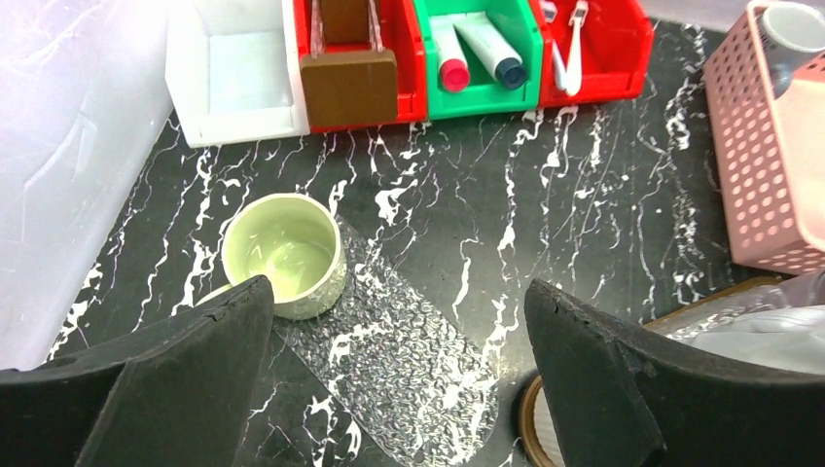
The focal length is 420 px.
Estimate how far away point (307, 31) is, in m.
0.411
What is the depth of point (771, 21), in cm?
43.1
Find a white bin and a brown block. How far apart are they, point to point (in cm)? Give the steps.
White bin: at (233, 73), depth ≈ 47.6 cm
Brown block: at (350, 78), depth ≈ 34.2 cm
Gap across the image ≈ 16.2 cm
Depth gap = 47.6 - 34.2 = 13.4 cm
Total distance = sqrt(gap across the image^2 + depth gap^2) = sqrt(16.2^2 + 13.4^2) = 21.0 cm
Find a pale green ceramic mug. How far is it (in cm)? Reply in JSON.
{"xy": [282, 238], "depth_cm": 37.7}
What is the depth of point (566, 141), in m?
0.468
